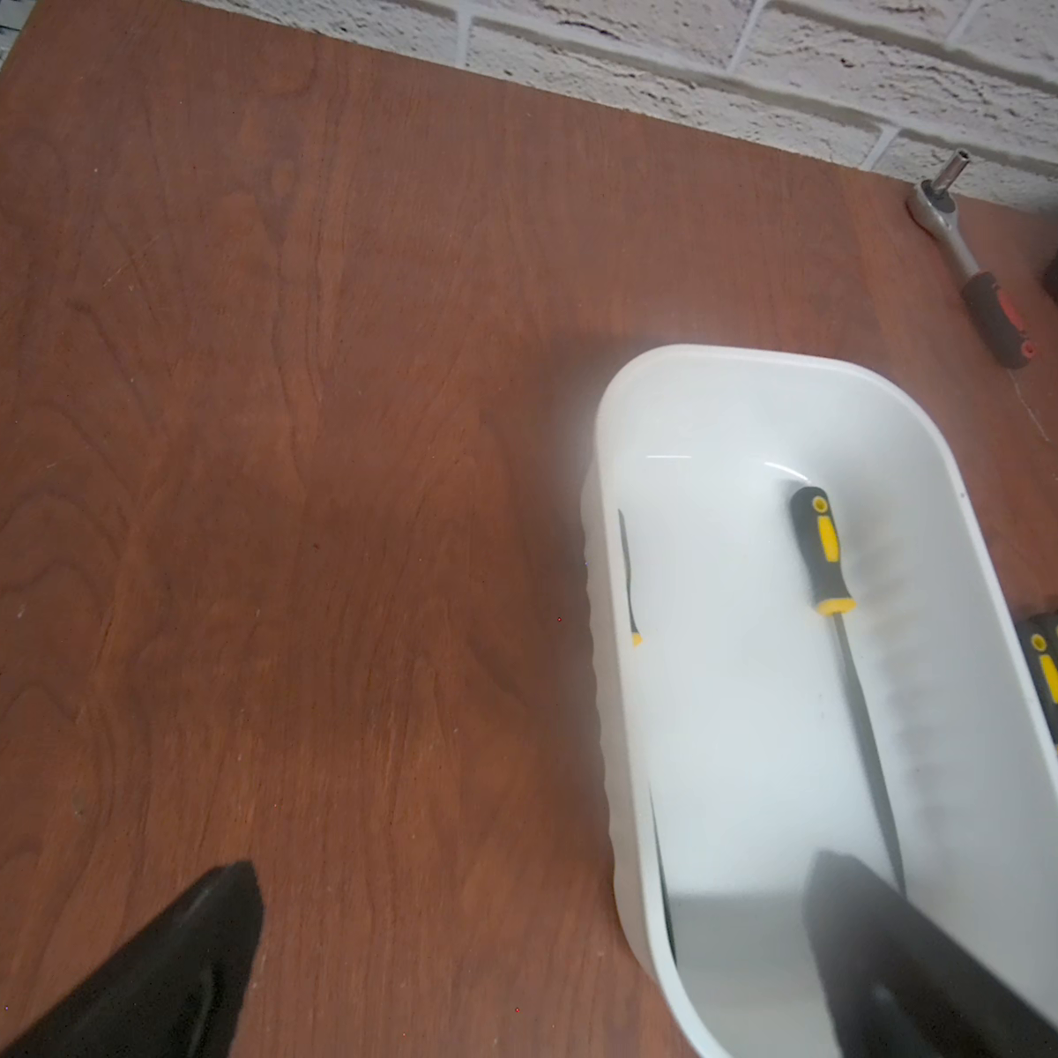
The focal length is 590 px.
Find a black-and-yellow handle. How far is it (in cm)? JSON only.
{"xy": [812, 512], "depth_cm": 30.1}
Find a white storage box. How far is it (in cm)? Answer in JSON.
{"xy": [736, 787], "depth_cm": 25.5}
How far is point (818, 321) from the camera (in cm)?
37.5
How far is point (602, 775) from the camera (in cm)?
24.5
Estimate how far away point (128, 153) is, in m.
0.32
